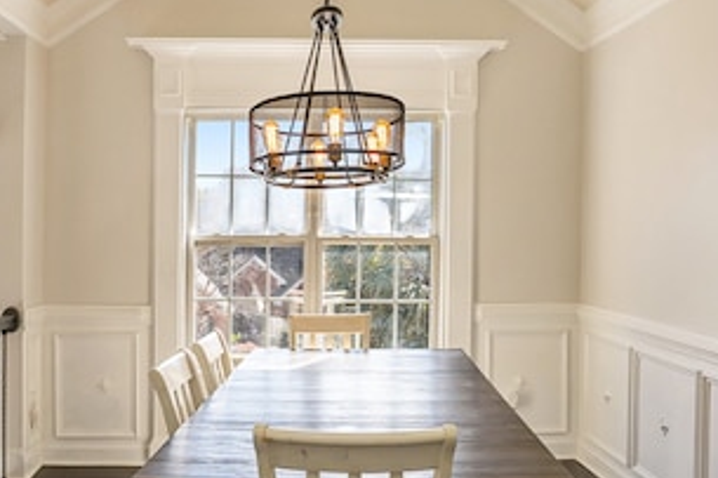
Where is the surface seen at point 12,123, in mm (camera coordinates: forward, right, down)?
(3953, -1905, -636)

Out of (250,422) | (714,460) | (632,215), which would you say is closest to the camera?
(250,422)

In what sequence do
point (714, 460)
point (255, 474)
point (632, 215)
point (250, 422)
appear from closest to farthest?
point (255, 474) → point (250, 422) → point (714, 460) → point (632, 215)

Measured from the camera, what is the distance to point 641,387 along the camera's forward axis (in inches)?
144

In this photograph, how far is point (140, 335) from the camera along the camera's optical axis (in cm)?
429

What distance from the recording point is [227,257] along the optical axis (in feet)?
14.5

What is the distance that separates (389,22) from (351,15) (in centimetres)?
23

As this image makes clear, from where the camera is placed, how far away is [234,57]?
4263 mm

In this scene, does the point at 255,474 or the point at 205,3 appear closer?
the point at 255,474

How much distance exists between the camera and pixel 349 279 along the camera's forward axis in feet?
14.6

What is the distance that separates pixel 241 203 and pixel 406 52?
1340 millimetres

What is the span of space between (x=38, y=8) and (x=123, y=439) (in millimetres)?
2524

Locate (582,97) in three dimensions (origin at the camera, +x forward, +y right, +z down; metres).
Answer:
(4.38, 1.34, -0.85)

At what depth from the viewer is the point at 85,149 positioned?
423cm

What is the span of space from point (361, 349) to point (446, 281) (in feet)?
3.01

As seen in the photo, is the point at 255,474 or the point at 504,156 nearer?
the point at 255,474

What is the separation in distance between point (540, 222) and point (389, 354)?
147cm

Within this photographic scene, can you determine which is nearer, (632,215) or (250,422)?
(250,422)

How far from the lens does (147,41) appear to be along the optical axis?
4.16 m

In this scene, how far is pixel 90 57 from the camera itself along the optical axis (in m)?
4.22

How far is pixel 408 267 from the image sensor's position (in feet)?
14.7

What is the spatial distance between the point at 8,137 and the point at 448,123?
250 cm

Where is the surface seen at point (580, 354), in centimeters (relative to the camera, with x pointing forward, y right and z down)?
(439, 133, 69)
